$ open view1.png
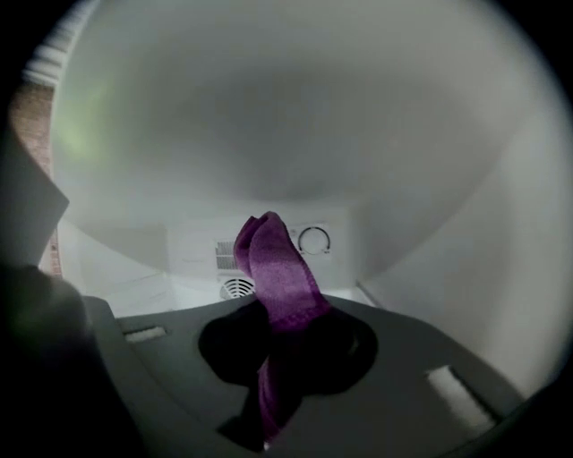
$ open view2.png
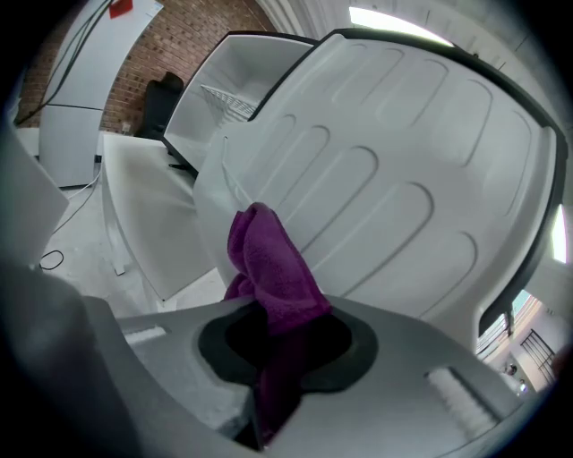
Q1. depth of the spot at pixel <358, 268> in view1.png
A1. 18.9 cm, roughly.

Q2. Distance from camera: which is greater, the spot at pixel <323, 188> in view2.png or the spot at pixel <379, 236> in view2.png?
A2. The spot at pixel <323, 188> in view2.png, it's more distant.

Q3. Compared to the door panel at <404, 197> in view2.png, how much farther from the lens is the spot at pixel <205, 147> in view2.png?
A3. 35.7 cm more distance.

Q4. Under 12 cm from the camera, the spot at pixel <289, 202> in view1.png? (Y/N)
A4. N

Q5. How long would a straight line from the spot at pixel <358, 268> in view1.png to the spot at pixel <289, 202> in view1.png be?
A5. About 14.4 cm.

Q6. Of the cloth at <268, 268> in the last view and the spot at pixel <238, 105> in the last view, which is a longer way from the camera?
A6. The spot at pixel <238, 105> in the last view, it's more distant.

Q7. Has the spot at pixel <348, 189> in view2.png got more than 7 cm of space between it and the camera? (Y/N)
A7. Y

